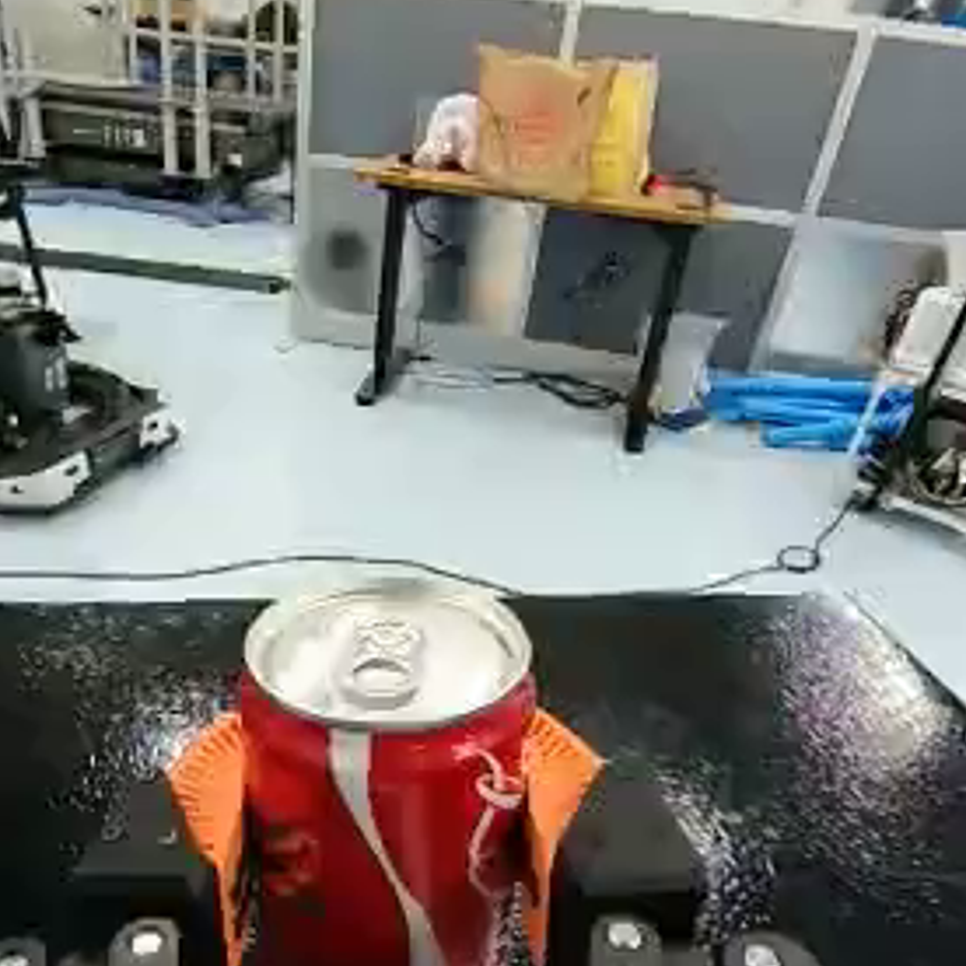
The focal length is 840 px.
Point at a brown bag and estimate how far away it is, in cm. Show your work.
Pixel: (537, 103)
Opposite edges: (482, 114), (596, 130)
Apparent size = sqrt((596 - 482)**2 + (130 - 114)**2) = 115 px
Real size ~ 28.6 cm
Depth = focal length * real size / apparent size = 840 * 28.6 / 115 = 208.9 cm
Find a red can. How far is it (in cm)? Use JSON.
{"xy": [390, 691], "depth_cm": 15.6}
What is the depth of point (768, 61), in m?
2.441
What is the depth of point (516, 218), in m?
2.848
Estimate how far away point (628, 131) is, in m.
2.089
